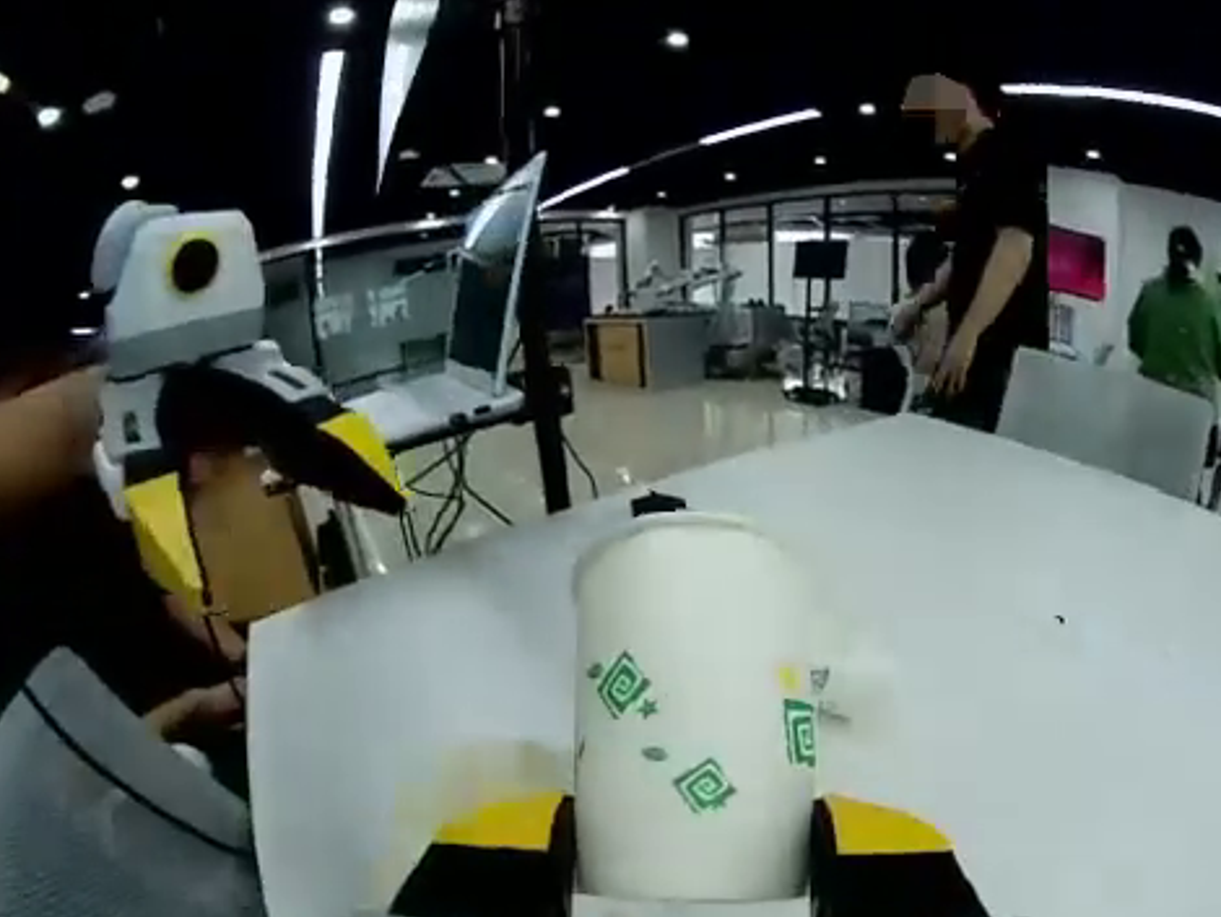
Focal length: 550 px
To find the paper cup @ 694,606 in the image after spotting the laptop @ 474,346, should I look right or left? right
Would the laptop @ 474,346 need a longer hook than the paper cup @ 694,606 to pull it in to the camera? yes
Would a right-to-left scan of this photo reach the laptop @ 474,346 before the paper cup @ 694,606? no
